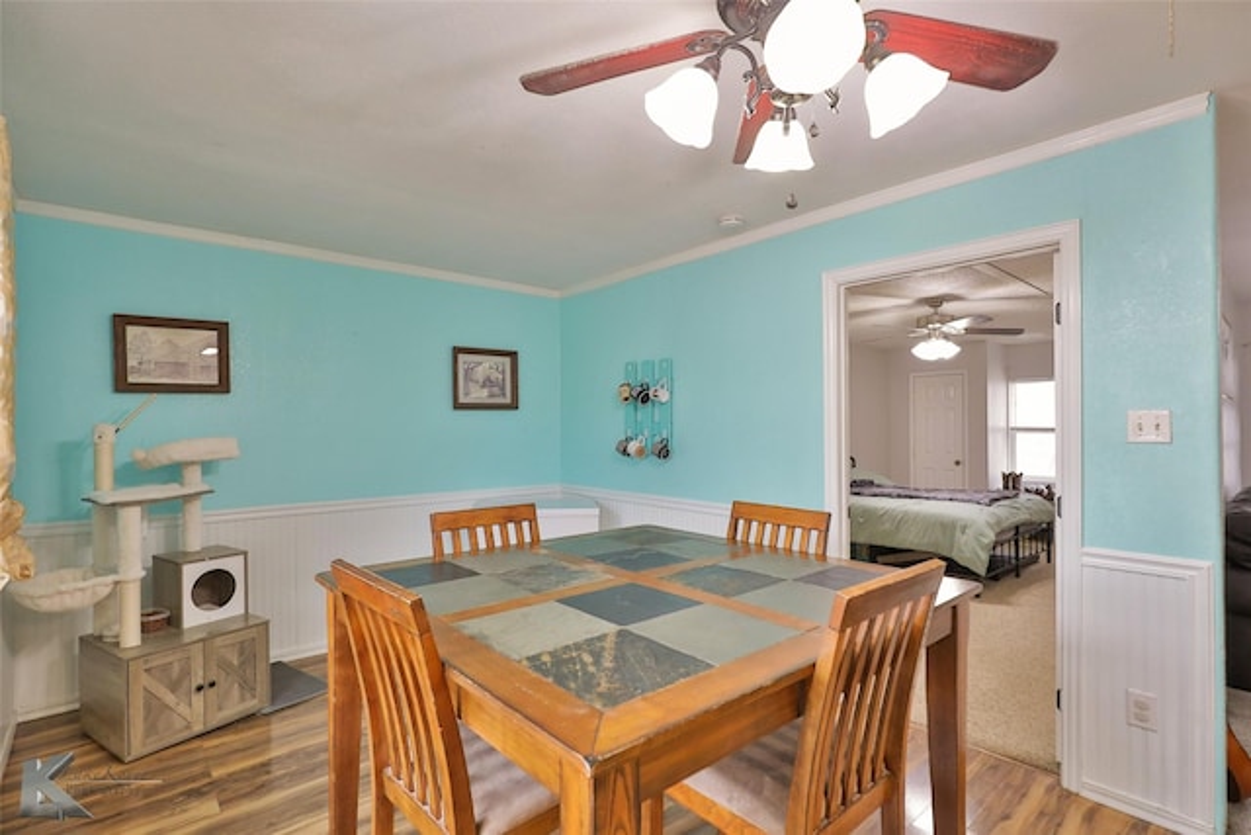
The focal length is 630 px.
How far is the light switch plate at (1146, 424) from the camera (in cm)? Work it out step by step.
Edges: (1126, 426), (1171, 426)
Real size ≈ 14.0 cm
Size in pixels = 1171 - 1126 = 45 px
Distance = focal length · real size / size in pixels = 630 · 14.0 / 45 = 196.0 cm
